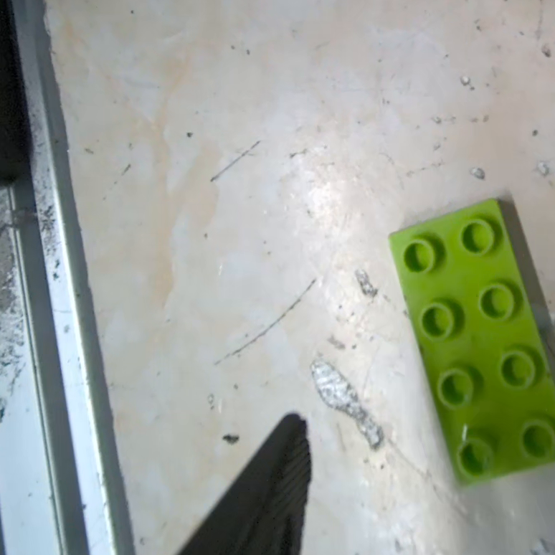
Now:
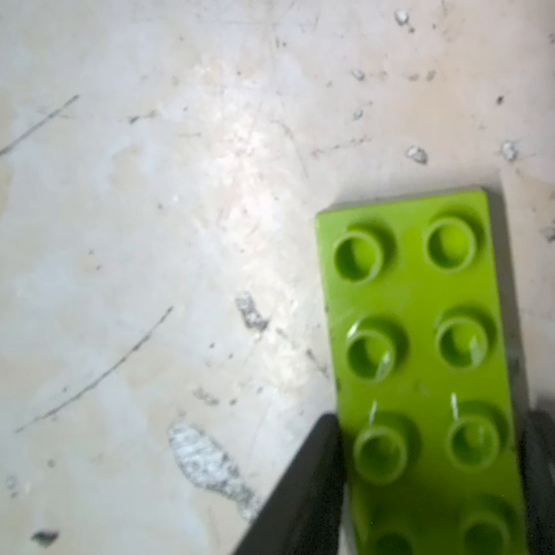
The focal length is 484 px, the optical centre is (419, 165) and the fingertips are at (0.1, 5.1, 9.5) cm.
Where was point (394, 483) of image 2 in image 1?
[467, 407]
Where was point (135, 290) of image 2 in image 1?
[292, 268]
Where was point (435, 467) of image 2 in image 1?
[494, 393]
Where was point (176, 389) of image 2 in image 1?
[316, 336]
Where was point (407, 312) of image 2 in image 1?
[459, 292]
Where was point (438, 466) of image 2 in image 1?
[496, 392]
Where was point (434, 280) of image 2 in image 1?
[471, 263]
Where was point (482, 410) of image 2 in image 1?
[521, 348]
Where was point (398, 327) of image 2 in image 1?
[454, 301]
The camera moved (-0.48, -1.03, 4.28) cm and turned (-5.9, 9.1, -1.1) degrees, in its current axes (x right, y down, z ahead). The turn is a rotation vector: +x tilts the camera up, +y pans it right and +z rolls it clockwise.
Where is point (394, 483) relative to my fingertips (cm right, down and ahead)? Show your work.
Same point in image 1: (467, 407)
Lens distortion: small
With the camera's turn undone = (467, 407) rotated by (5.9, -9.1, 1.1) degrees = (385, 347)
Disparity in y = 347 - 483 = -136 px
Pixels from centre = 347 - 165 = 182 px
Depth = (focal length × move down - pixels from centre × move ahead) / disparity = (484 × (-1.03) - 182 × 4.28) / (-136) = (-498.52 - 778.96) / (-136) = -1277.48 / (-136) = 9.4 cm
Right of the camera ≈ -0.5 cm
Down from the camera ≈ 5.8 cm
Offset = (right, down, depth) - fingertips = (-0.5, 5.8, 9.4) - (0.1, 5.1, 9.5) = (-0.6, 0.7, -0.1) cm
Between the fingers? yes
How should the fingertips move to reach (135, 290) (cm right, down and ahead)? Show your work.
Same point in image 1: (292, 268)
Lens distortion: small
With the camera's turn undone = (292, 268) rotated by (5.9, -9.1, 1.1) degrees = (207, 218)
Disparity in x = 207 - 135 = 72 px
Pixels from centre = 207 - 419 = -212 px
Depth = (focal length × move right - pixels from centre × move ahead) / disparity = (484 × (-0.48) - (-212) × 4.28) / 72 = (-232.32 - (-907.36)) / 72 = 675.04 / 72 = 9.4 cm
Right of the camera = (x - centre x) × depth / focal length = (135 - 419) × 9.4 / 484 = -5.5 cm
Down from the camera = (y - centre y) × depth / focal length = (290 - 165) × 9.4 / 484 = 2.4 cm
Offset = (right, down, depth) - fingertips = (-5.5, 2.4, 9.4) - (0.1, 5.1, 9.5) = (-5.6, -2.7, -0.1) cm
Between the fingers? no
